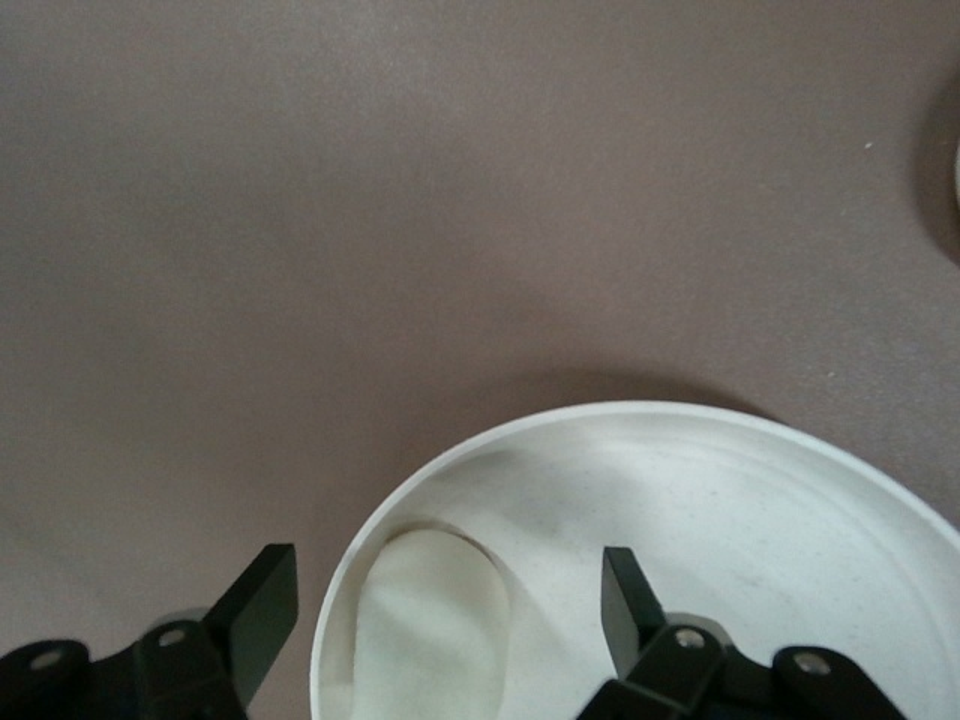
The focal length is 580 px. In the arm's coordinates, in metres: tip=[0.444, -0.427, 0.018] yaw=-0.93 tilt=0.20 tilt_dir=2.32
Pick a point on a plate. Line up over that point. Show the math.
Plate: pixel (761, 531)
Where the gripper would land: (448, 586)
Error right in the picture ≈ 0.087 m
Error up in the picture ≈ 0.014 m
Picture right, in the arm's axes = (cos(yaw), sin(yaw)) = (cos(-0.93), sin(-0.93)) = (0.598, -0.802)
Picture up, in the arm's axes = (-sin(yaw), cos(yaw)) = (0.802, 0.598)
Move = error right · picture right + error up · picture up = 0.087 · (0.598, -0.802) + 0.014 · (0.802, 0.598) = (0.063, -0.061) m
Target = tip + move = (0.444, -0.427) + (0.063, -0.061) = (0.507, -0.488) m
Length of the move = √(0.063² + (-0.061)²) = 0.088 m
Lined up to begin with (within 0.02 m)? 0.088 ≥ 0.02, so no
